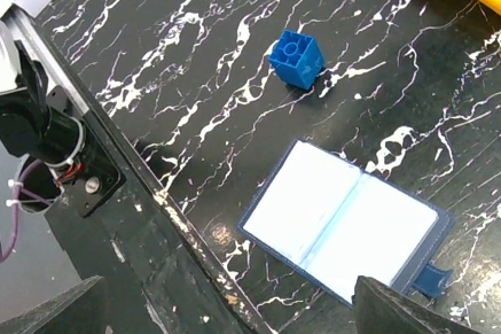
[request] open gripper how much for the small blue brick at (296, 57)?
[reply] About 4.7 centimeters.
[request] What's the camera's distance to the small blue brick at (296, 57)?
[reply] About 40.2 centimeters.
